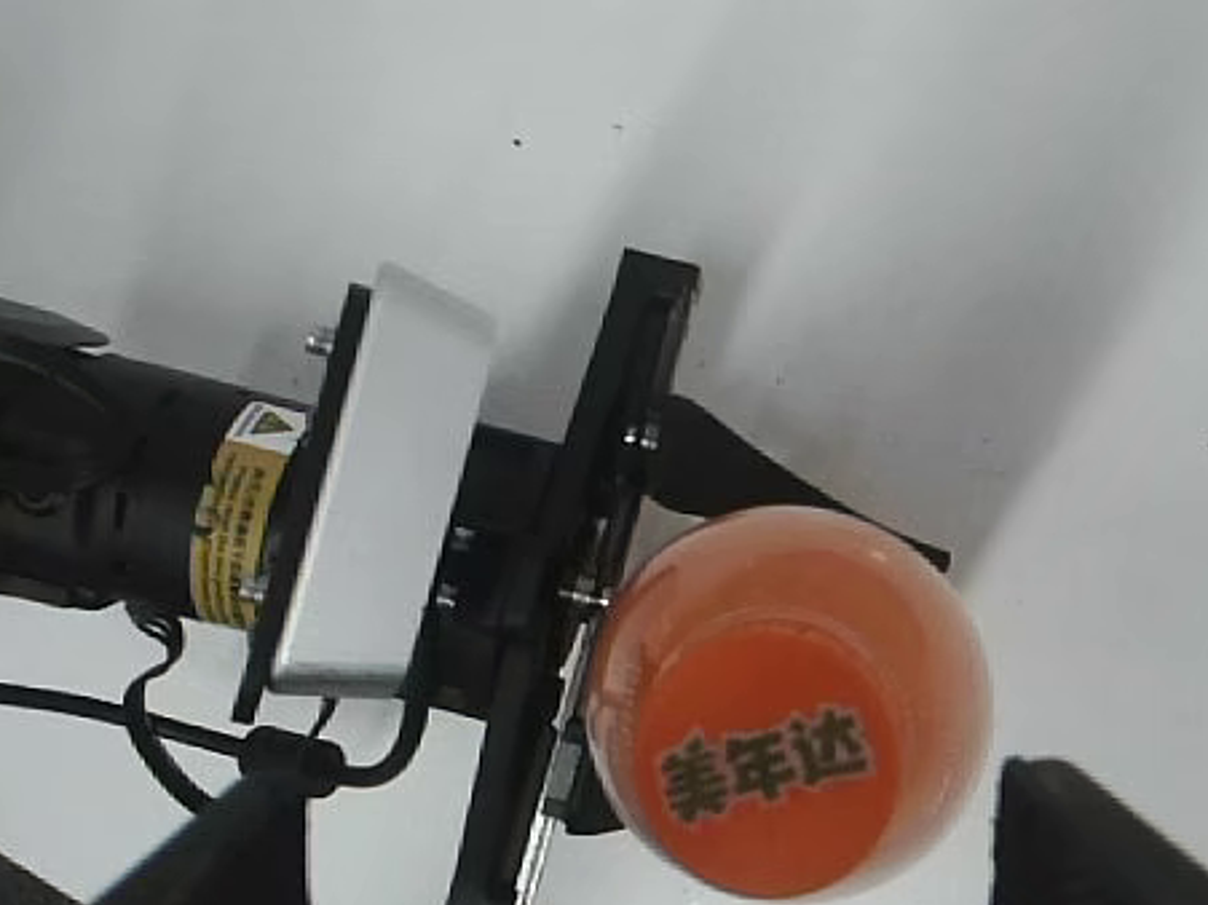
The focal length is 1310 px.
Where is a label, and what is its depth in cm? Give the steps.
Pixel: (253, 456)
Edge pixels: (211, 619), (268, 404)
Apparent span = √((268 - 211)² + (619 - 404)²) = 222 px
Actual span ≈ 4.9 cm
Distance from the camera = focal length × actual span / apparent span = 1310 × 4.9 / 222 = 28.9 cm
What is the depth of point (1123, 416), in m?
0.359
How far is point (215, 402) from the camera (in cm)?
29.3
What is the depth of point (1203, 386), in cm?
35.6
